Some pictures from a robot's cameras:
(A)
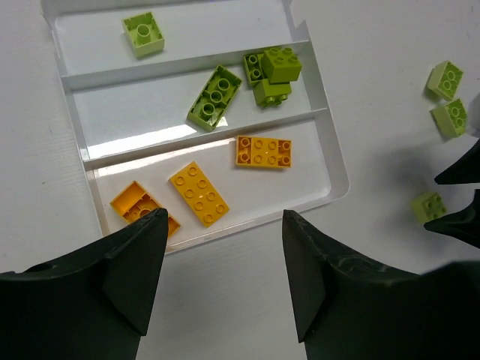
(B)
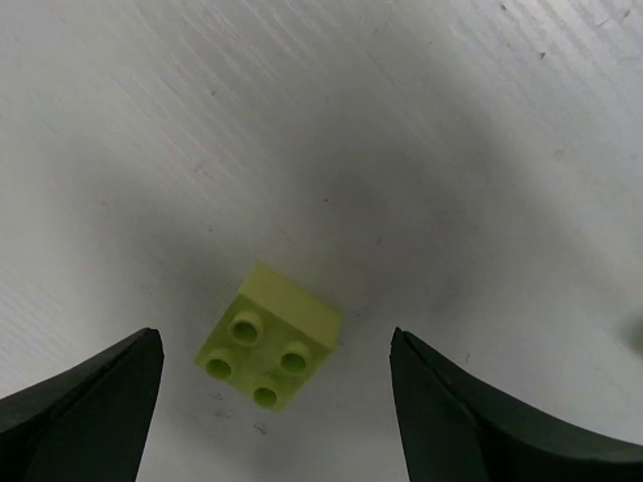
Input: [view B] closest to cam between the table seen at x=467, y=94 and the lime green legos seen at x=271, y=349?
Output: It looks like the table is nearer.
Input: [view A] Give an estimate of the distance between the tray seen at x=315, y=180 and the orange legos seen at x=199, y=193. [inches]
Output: It comes to 5.8 in.
